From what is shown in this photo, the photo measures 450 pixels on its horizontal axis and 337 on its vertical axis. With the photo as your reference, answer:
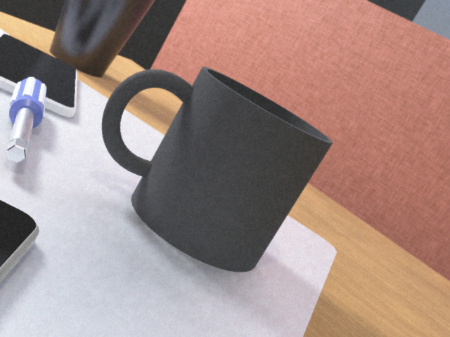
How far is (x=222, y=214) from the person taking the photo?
0.919ft

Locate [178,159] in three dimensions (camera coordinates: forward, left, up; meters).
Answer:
(0.286, 0.024, 0.005)

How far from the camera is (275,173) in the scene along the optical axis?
278mm

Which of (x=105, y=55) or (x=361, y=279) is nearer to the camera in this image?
(x=361, y=279)

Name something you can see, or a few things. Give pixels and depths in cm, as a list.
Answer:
- mug (217, 166): 27.5 cm

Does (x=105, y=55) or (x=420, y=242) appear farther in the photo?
(x=420, y=242)

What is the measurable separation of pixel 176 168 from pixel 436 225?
46.2 centimetres

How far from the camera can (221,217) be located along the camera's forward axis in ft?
0.920

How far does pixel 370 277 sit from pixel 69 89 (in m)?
0.278

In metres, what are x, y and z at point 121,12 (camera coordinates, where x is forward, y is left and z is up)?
(0.538, 0.101, 0.153)

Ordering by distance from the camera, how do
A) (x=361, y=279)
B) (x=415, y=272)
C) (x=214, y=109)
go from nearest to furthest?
(x=214, y=109) → (x=361, y=279) → (x=415, y=272)

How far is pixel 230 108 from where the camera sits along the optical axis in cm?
27.1

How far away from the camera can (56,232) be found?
23.4cm

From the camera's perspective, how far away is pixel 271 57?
30.42 inches

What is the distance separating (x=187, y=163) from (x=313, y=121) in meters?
0.478

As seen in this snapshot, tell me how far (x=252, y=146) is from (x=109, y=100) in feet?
0.265

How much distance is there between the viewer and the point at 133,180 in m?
0.345

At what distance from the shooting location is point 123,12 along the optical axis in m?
0.538
